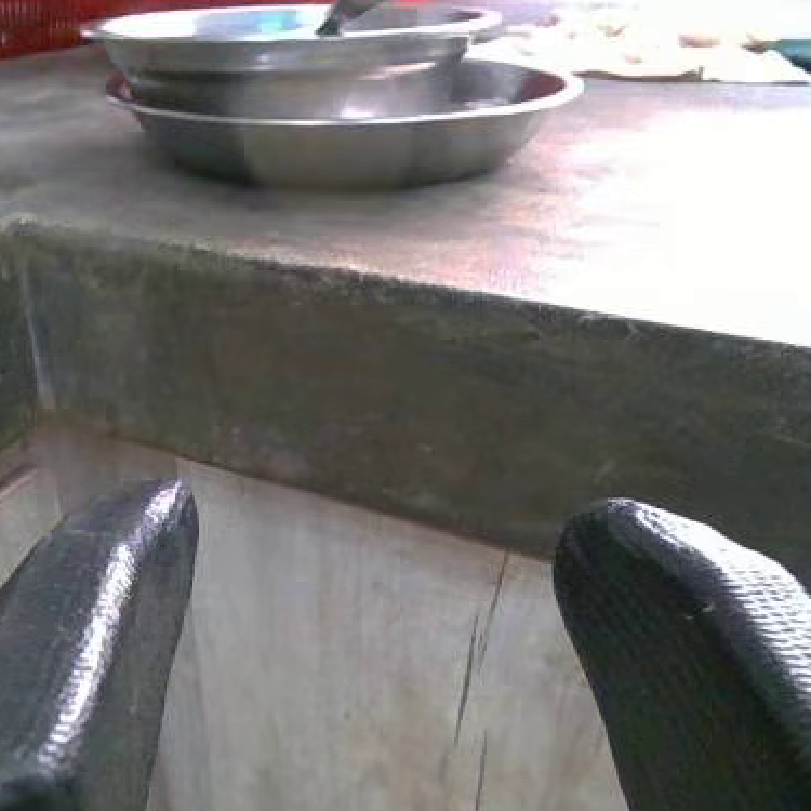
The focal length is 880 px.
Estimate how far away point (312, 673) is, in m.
0.374
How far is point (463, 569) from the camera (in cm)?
30.4
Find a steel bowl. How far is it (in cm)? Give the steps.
Location: (466, 141)
Endpoints: (150, 138), (541, 116)
Size in pixels = √((541 − 150)² + (138 − 116)²) = 392 px
Real size ≈ 14.3 cm
Distance = focal length × real size ÷ size in pixels = 880 × 14.3 ÷ 392 = 32.1 cm
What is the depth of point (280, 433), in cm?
28.2
